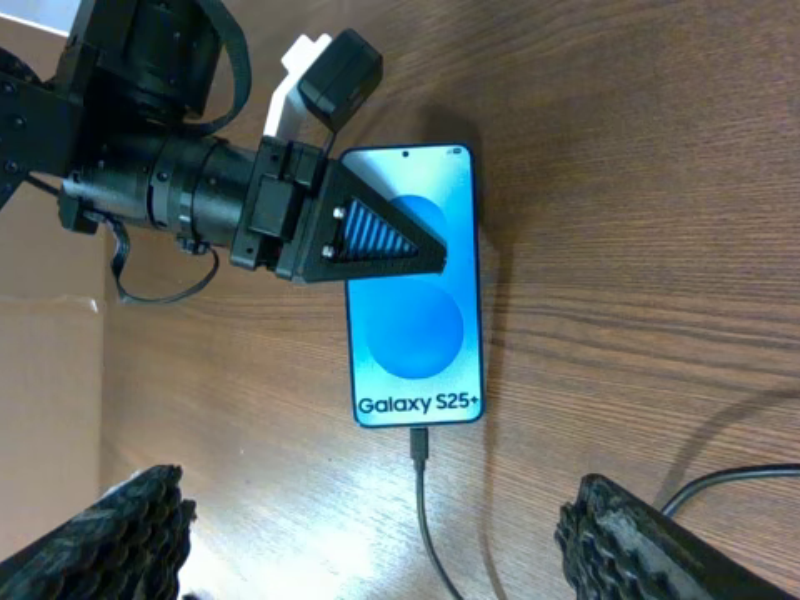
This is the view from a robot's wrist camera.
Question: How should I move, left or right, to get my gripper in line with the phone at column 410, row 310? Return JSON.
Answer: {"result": "right"}

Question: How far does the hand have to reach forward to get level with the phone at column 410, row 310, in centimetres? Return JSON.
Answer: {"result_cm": 19.6}

